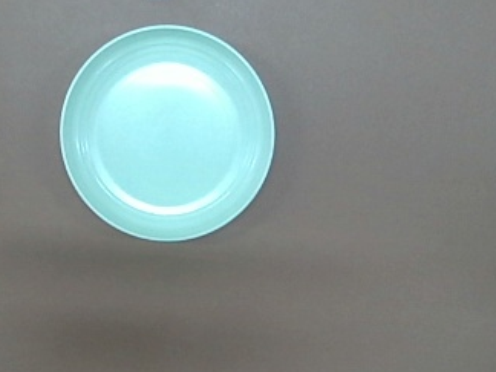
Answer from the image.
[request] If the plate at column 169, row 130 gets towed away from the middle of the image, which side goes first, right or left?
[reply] Left
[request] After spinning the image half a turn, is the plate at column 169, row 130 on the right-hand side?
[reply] Yes
